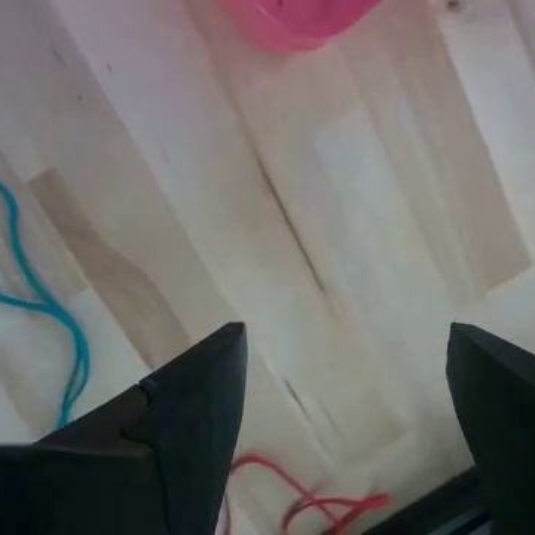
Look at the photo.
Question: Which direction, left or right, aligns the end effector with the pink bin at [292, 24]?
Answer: Pretty sure it's left.

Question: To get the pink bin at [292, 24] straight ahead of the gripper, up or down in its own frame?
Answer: Move up.

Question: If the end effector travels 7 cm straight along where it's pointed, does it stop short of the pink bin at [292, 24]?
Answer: nope

